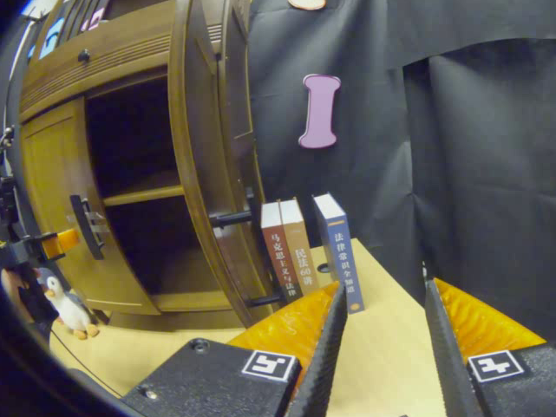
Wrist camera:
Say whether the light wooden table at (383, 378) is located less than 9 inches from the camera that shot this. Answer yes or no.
no
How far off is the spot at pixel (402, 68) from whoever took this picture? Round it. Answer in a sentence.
The spot at pixel (402, 68) is at a depth of 29 inches.
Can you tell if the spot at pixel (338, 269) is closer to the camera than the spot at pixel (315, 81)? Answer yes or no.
yes
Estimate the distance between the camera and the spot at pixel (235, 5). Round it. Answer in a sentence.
The camera sees the spot at pixel (235, 5) at a depth of 14 inches.
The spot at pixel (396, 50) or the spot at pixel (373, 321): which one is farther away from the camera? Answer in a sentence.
Depth comparison of the spot at pixel (396, 50) and the spot at pixel (373, 321): the farther is the spot at pixel (396, 50).
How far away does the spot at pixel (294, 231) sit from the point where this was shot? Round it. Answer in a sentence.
The estimated depth of the spot at pixel (294, 231) from the camera is 16 inches.
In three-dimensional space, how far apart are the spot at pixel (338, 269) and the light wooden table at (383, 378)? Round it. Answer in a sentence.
The Euclidean distance from the spot at pixel (338, 269) to the light wooden table at (383, 378) measures 8 inches.
